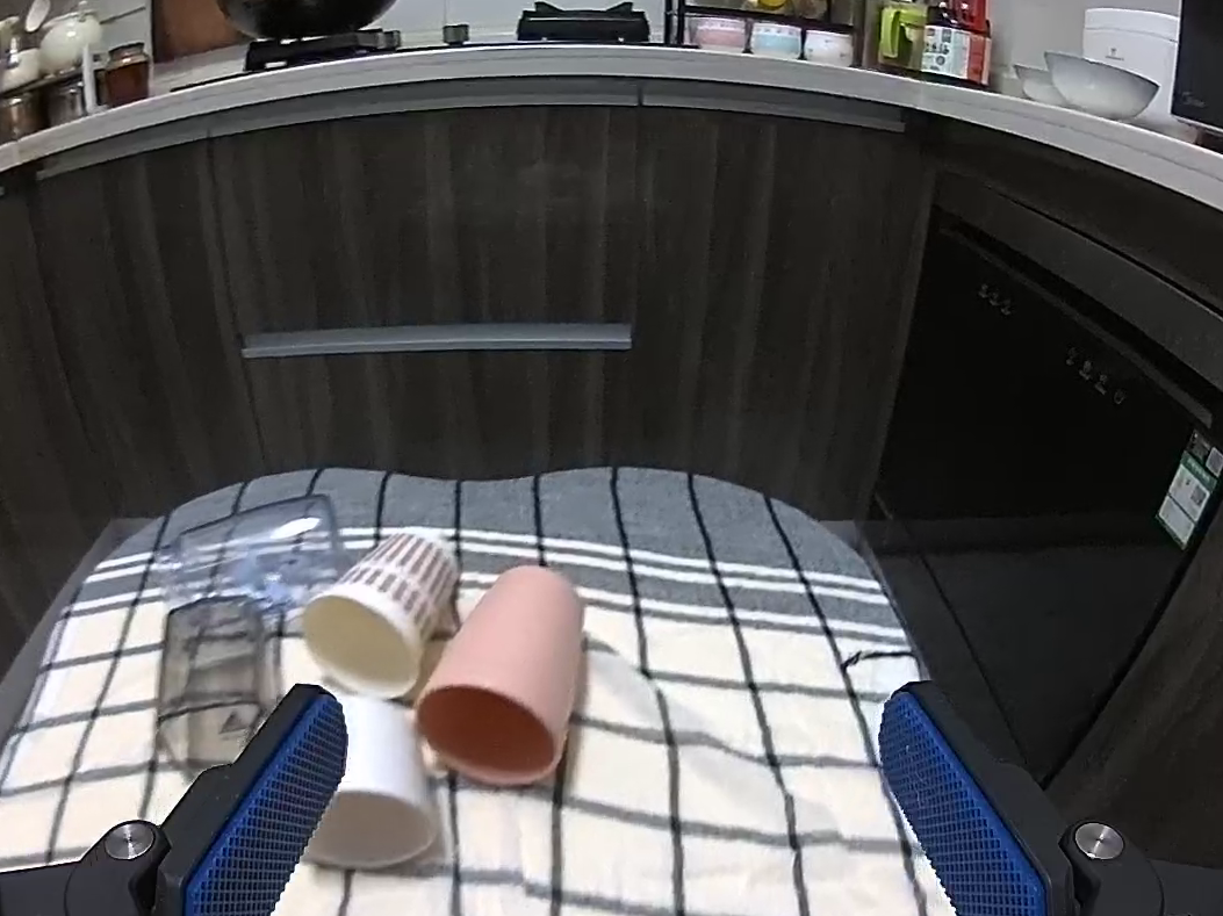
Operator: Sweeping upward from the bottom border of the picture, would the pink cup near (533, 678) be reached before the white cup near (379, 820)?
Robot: no
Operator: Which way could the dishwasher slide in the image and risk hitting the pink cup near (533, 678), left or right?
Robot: left
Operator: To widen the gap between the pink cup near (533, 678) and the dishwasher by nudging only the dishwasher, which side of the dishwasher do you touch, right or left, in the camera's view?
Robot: left
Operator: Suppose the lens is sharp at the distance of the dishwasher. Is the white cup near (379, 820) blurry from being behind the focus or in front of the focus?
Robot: in front of the focus
